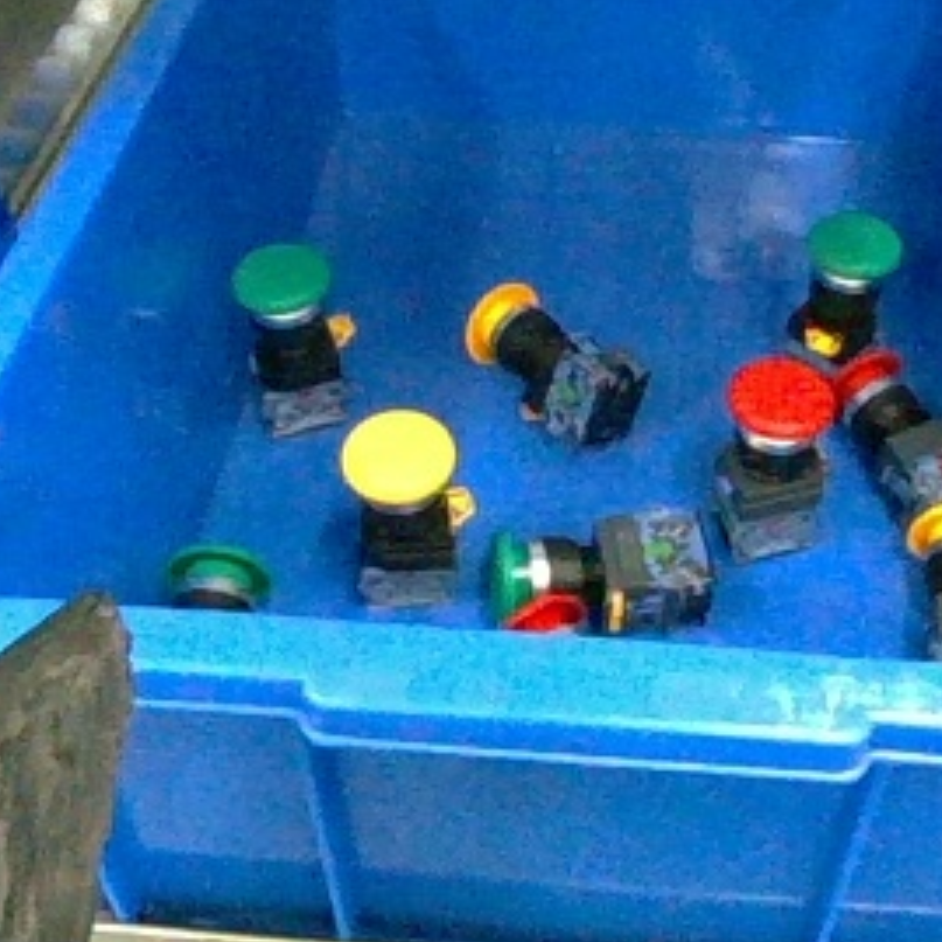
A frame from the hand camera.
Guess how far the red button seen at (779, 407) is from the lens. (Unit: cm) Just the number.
50.5
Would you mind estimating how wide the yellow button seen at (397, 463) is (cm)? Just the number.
3.9
